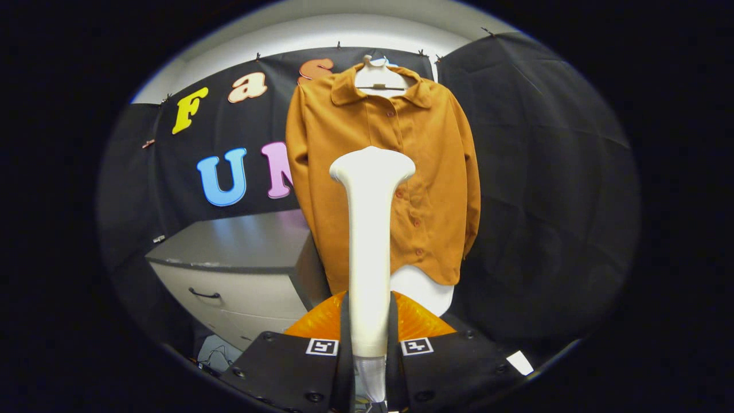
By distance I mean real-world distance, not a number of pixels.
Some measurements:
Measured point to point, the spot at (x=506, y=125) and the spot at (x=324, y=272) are 917 millimetres apart.
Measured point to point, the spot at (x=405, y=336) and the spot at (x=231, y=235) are 491 millimetres apart.
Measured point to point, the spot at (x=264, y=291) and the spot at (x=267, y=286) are 24 millimetres apart.
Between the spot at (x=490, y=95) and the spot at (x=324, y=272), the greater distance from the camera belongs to the spot at (x=490, y=95).
